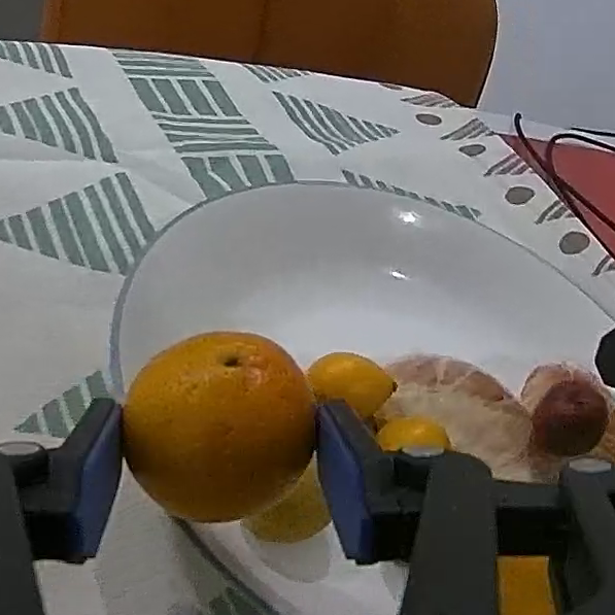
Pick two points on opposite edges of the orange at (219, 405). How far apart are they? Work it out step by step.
Actual size: about 3.8 cm
Edges: (219, 331), (219, 522)
Size in the image = 522 - 331 = 191 px
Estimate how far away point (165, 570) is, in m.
0.19
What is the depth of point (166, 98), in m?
0.40
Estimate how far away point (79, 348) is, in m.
0.24
